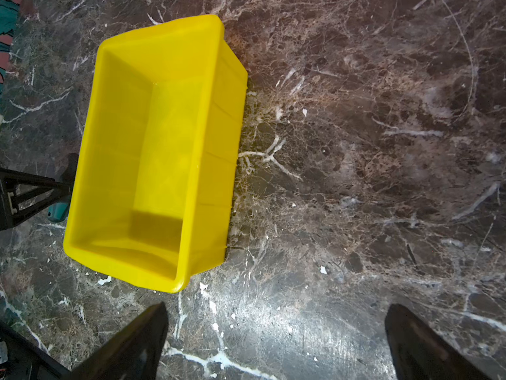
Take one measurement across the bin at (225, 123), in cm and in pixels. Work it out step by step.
Physical size ≈ 17.3 cm
Edges: (83, 134), (236, 162)
Size in the image = √((236 − 83)² + (162 − 134)²) = 156 px
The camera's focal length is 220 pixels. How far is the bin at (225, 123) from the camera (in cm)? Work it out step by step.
Distance = focal length × physical size ÷ size in the image = 220 × 17.3 ÷ 156 = 24.4 cm
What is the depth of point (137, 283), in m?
0.203
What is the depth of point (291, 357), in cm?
21.9
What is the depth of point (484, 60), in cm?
19.2
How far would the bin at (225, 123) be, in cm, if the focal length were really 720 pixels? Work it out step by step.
Distance = focal length × physical size ÷ size in the image = 720 × 17.3 ÷ 156 = 79.8 cm
